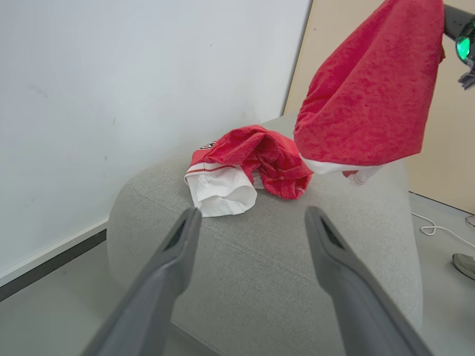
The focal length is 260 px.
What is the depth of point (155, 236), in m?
0.425
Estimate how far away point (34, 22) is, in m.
0.417
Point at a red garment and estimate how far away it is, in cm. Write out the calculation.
Pixel: (362, 117)
Edges: (323, 63), (433, 90)
Apparent span = √((433 − 323)² + (90 − 63)²) = 113 px
True span ≈ 11.5 cm
Distance from the camera = focal length × true span / apparent span = 260 × 11.5 / 113 = 26.5 cm
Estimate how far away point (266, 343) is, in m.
0.380
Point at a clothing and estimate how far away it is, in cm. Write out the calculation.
Pixel: (251, 161)
Edges: (236, 129), (255, 201)
Apparent span = √((255 − 236)² + (201 − 129)²) = 74 px
True span ≈ 12.0 cm
Distance from the camera = focal length × true span / apparent span = 260 × 12.0 / 74 = 42.2 cm
